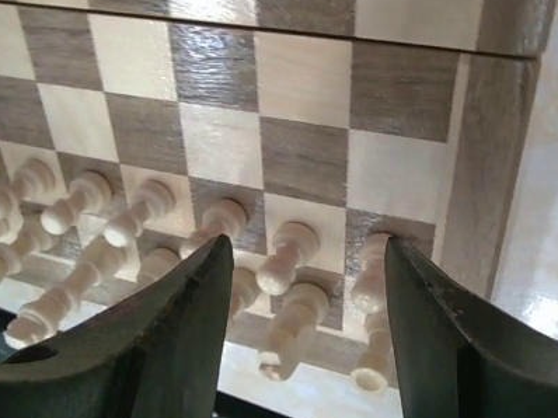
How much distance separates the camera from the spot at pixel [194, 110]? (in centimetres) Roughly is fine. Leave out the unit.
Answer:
19
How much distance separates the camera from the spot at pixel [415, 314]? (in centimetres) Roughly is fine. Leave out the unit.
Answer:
10
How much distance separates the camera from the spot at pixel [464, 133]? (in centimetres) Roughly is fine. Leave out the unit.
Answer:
16
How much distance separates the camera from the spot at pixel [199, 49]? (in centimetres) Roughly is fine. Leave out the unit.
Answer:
18
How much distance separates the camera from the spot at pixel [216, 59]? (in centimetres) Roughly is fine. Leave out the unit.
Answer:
18
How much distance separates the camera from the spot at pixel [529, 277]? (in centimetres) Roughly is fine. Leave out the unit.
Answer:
20
